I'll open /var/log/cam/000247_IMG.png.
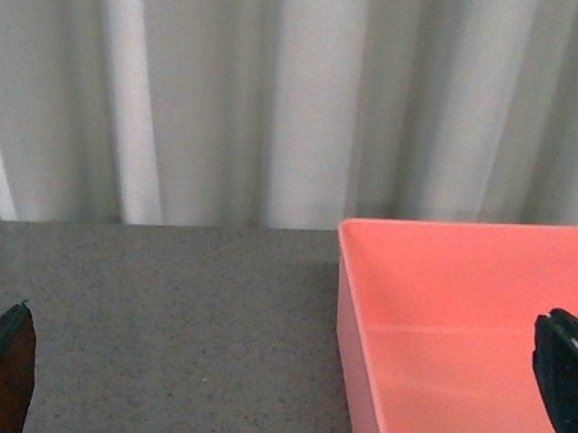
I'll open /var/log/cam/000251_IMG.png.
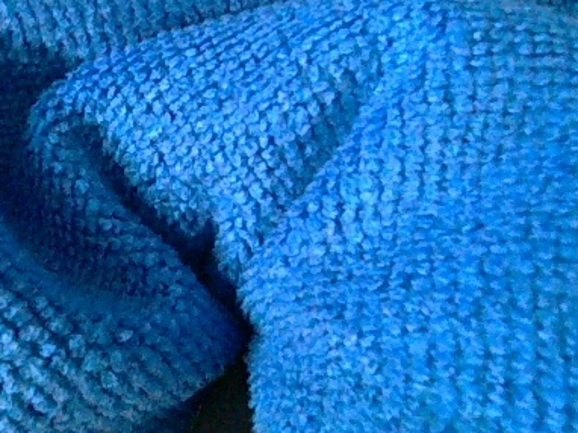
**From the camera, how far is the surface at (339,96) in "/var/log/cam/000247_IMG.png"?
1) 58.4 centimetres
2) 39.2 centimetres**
1

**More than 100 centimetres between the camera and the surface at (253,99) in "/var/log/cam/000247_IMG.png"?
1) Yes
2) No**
2

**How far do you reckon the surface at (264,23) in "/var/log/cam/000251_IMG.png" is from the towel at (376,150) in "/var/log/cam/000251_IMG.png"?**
1.9 centimetres

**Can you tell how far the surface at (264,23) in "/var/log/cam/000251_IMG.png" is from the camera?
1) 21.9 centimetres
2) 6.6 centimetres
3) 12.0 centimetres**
2

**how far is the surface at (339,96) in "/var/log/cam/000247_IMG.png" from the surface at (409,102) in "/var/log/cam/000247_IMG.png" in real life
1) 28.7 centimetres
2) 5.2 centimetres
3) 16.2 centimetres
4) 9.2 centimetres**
4

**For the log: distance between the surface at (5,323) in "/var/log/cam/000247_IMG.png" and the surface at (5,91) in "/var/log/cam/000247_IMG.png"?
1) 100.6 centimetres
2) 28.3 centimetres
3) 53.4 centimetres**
3

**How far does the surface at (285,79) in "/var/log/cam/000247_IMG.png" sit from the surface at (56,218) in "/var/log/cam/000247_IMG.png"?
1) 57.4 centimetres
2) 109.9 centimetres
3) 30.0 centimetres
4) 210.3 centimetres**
3

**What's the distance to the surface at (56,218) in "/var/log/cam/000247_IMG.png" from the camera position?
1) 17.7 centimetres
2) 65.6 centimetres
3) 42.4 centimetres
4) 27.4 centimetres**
2

